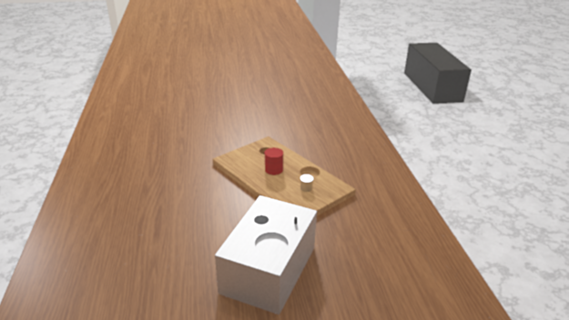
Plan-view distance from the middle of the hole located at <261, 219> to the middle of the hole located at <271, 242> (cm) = 4.0
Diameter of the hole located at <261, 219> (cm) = 1.8
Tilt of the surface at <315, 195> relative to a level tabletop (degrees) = 0
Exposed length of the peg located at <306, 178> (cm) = 1.7
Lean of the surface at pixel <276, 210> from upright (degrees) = 90
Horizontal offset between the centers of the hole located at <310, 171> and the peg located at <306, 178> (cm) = 4.2
